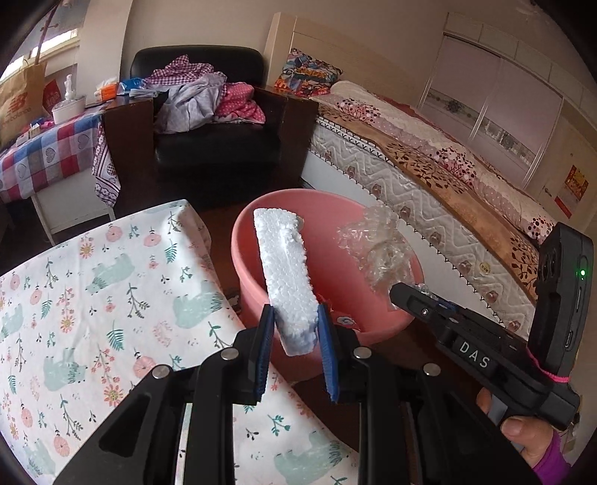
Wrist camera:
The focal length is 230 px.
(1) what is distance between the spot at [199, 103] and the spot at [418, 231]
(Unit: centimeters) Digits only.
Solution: 100.8
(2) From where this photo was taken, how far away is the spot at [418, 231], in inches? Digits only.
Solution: 30.8
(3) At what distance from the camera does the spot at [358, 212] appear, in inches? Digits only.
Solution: 12.9
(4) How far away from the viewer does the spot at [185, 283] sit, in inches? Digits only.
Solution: 8.2
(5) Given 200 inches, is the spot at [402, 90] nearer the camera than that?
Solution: yep
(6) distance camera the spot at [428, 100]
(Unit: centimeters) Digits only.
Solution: 217.3
